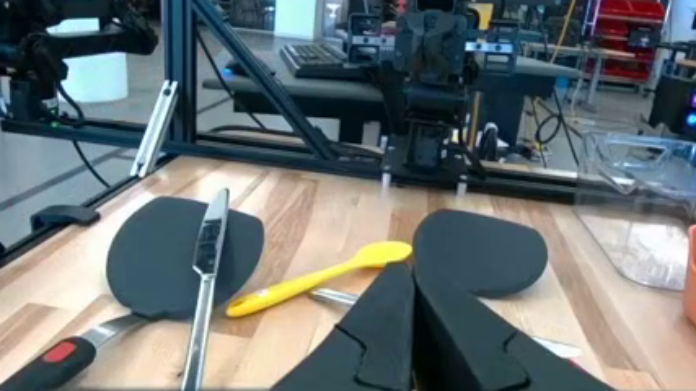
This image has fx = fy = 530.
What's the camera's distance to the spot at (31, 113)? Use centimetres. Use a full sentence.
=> The spot at (31, 113) has a depth from the camera of 80.6 centimetres.
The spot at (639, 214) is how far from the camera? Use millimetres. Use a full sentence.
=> Relative to the camera, the spot at (639, 214) sits at a depth of 528 millimetres.
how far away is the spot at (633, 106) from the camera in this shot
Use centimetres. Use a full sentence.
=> The range from the camera to the spot at (633, 106) is 474.8 centimetres.
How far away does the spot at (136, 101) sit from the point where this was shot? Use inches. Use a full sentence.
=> From the lens, the spot at (136, 101) is about 166.2 inches away.
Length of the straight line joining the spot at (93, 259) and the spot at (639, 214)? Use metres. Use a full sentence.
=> As the crow flies, the spot at (93, 259) to the spot at (639, 214) is 0.525 metres.
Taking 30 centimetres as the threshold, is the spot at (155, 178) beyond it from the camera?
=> yes
